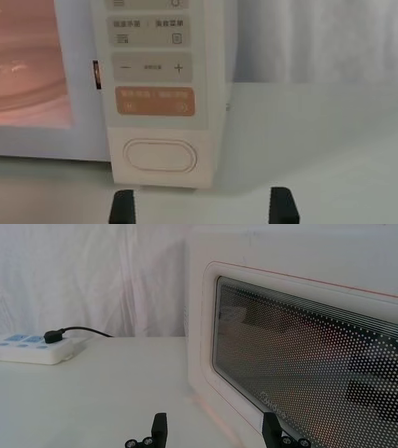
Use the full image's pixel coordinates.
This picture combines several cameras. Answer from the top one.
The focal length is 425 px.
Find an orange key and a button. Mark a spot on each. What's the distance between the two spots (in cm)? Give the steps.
Orange key: at (156, 103), depth ~ 30.8 cm
Button: at (159, 155), depth ~ 32.4 cm
Offset across the image ~ 4.2 cm
Depth offset = 32.4 - 30.8 = 1.6 cm
Total distance = sqrt(offset across the image**2 + depth offset**2) = sqrt(4.2**2 + 1.6**2) = 4.5 cm
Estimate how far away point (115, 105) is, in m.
0.32
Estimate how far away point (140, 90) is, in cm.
30.8
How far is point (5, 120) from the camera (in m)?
0.35
